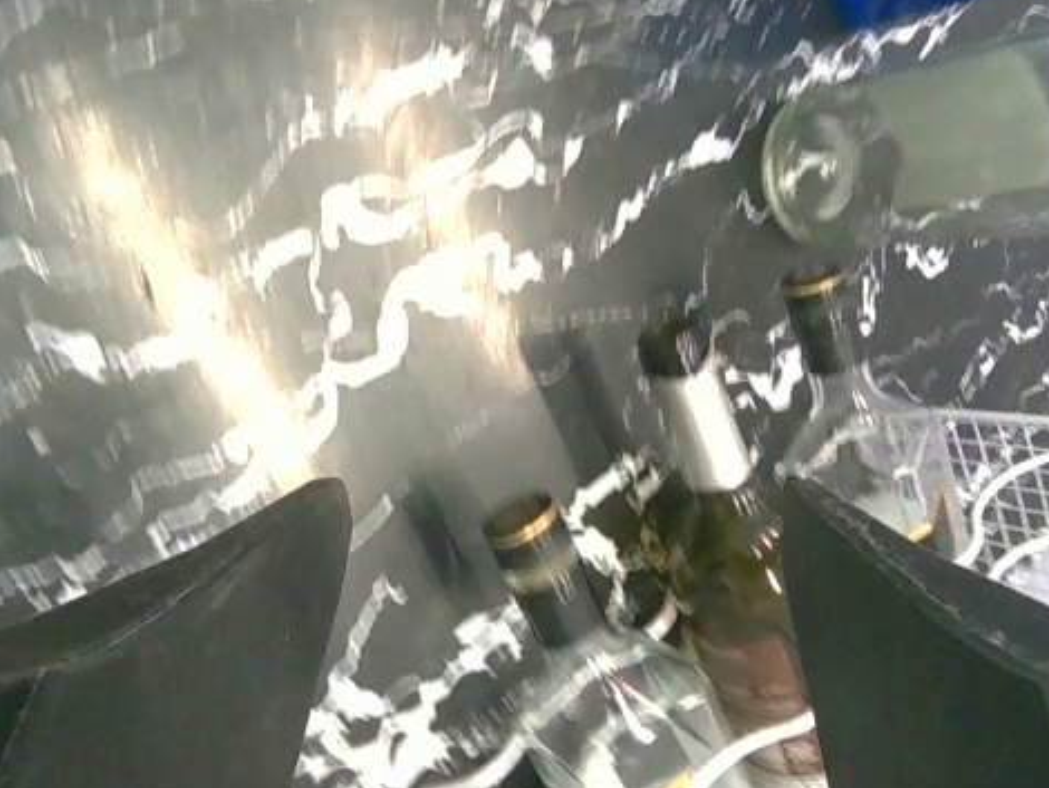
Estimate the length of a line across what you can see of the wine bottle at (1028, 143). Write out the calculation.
Physical size ≈ 8.3 cm
Endpoints: (1012, 38), (1043, 235)
Size in the image = √((1043 − 1012)² + (235 − 38)²) = 199 px
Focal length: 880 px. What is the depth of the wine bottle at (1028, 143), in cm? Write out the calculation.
Depth = focal length × physical size ÷ size in the image = 880 × 8.3 ÷ 199 = 36.7 cm
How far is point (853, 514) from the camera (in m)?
0.124
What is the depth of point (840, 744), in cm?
11.6
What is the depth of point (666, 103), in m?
0.404
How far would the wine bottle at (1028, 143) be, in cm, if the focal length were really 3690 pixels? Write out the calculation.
Depth = focal length × physical size ÷ size in the image = 3690 × 8.3 ÷ 199 = 153.9 cm
